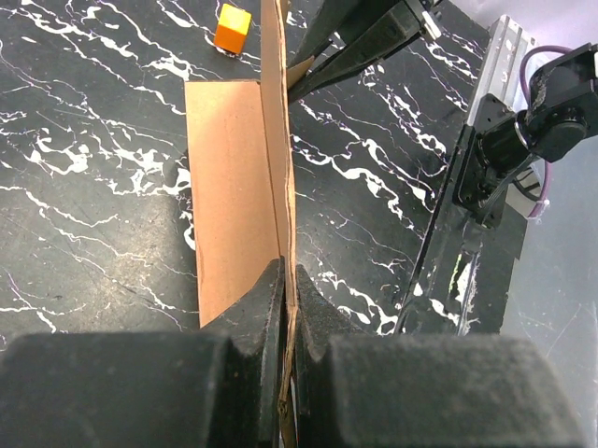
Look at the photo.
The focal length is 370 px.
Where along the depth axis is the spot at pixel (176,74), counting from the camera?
It's about 34.5 cm away.
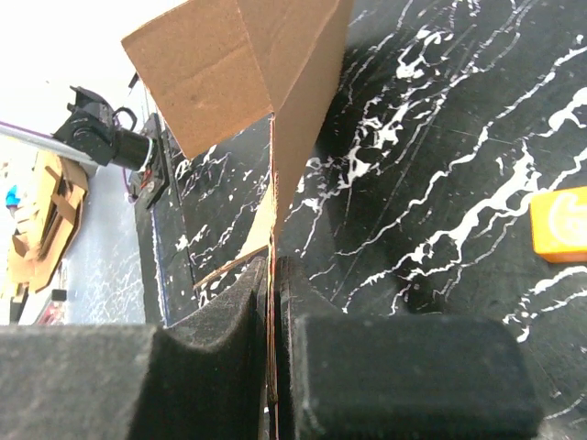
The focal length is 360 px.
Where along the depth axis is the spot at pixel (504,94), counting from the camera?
It's about 21.9 cm away.
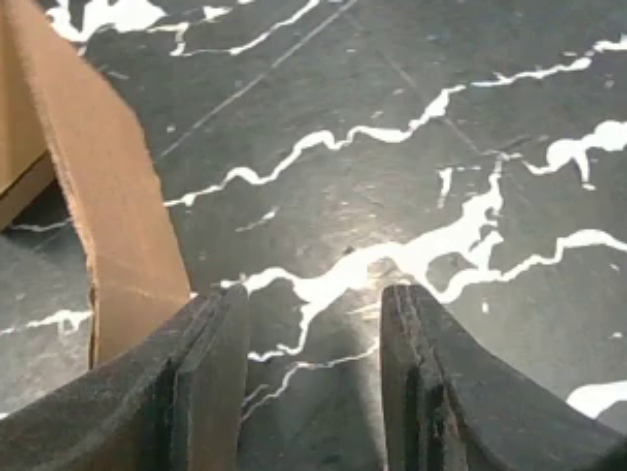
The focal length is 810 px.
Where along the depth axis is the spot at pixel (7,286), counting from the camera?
It's about 22.1 cm away.
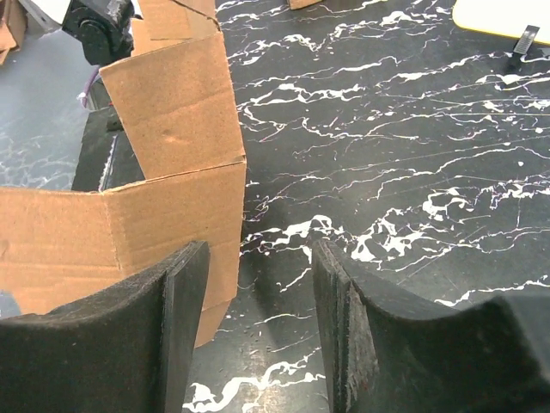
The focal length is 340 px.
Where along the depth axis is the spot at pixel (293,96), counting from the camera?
It's about 45.4 cm away.
